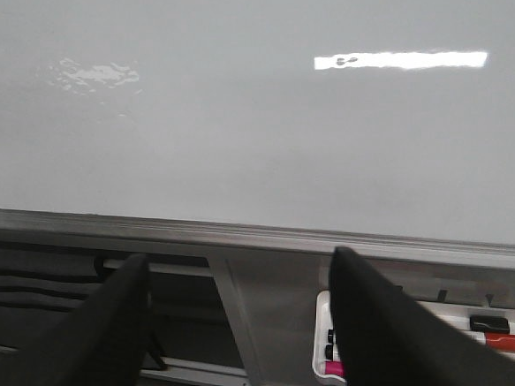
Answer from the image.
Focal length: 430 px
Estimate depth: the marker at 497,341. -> 40.2 cm
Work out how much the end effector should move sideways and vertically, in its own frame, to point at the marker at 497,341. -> 23.9 cm to the right, 22.3 cm down
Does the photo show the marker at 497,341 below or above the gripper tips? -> below
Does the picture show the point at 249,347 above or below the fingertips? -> below
